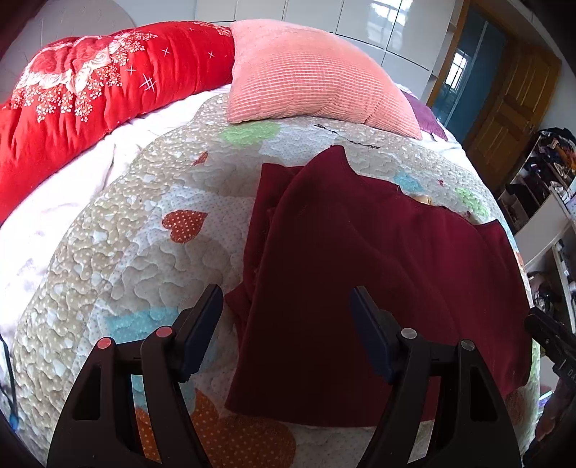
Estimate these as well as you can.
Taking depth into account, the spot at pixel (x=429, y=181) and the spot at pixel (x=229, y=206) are 33.4 centimetres apart.
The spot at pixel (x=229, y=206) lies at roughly 21.9 centimetres from the camera.
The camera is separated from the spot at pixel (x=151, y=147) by 25.7 centimetres.
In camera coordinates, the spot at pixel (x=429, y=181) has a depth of 32.1 centimetres.
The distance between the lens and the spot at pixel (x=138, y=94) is 25.9 centimetres.
